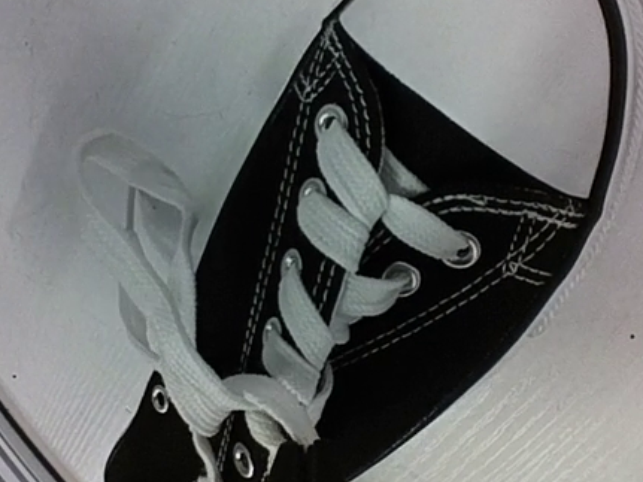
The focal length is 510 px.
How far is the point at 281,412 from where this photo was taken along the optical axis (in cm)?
10.3

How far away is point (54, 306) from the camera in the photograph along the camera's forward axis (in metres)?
0.215

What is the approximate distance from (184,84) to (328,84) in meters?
0.077

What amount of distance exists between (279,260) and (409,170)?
0.038 m

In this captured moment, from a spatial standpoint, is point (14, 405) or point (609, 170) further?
point (14, 405)

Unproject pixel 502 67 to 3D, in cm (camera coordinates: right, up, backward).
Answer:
(3.6, 3.4, -9.5)

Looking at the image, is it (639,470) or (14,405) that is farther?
(14,405)

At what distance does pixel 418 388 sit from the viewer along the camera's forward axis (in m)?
0.129

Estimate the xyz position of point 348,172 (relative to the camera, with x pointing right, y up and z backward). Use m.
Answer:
(0.006, 0.014, -0.105)

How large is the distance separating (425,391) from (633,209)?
7.5cm

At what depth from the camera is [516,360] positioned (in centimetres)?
14.3

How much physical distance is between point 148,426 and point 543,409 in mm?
125

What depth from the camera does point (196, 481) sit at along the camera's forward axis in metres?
0.149

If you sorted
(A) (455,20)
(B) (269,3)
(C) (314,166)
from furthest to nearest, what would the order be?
(B) (269,3) → (C) (314,166) → (A) (455,20)

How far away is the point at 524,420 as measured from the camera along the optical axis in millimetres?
145

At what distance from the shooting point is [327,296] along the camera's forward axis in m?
0.109

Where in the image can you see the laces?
[290,400]

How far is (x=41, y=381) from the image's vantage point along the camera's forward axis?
0.232 meters
